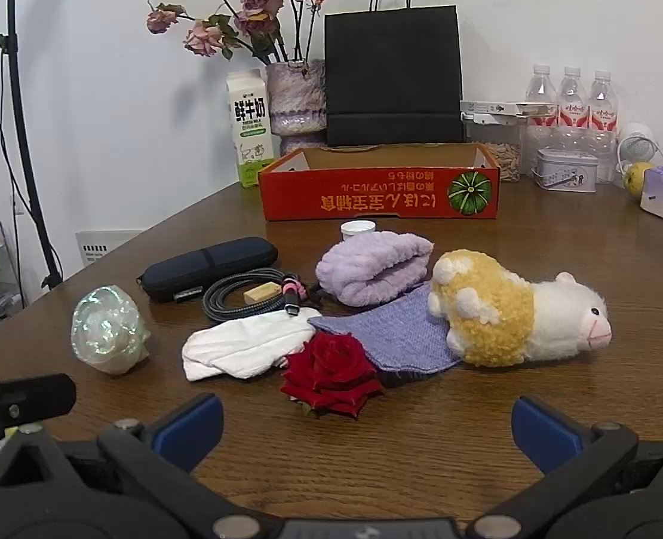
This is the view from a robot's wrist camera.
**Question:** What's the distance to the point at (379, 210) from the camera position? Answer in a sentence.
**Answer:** In this image, the depth of the point at (379, 210) is roughly 58.9 centimeters.

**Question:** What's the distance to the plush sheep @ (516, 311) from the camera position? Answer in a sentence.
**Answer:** In this image, the depth of the plush sheep @ (516, 311) is roughly 25.2 centimeters.

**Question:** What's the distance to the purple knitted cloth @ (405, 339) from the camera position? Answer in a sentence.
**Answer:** In this image, the depth of the purple knitted cloth @ (405, 339) is roughly 32.1 centimeters.

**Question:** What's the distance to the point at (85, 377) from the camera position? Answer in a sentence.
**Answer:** In this image, the depth of the point at (85, 377) is roughly 31.5 centimeters.

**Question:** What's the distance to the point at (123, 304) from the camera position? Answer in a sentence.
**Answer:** In this image, the depth of the point at (123, 304) is roughly 30.5 centimeters.

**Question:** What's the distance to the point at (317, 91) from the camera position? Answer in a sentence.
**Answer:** In this image, the depth of the point at (317, 91) is roughly 80.7 centimeters.

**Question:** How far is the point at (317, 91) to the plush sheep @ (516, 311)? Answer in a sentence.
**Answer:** A string stretched from the point at (317, 91) to the plush sheep @ (516, 311) would measure 68.0 centimeters.

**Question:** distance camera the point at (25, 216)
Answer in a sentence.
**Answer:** The point at (25, 216) has a depth from the camera of 144.2 centimeters.

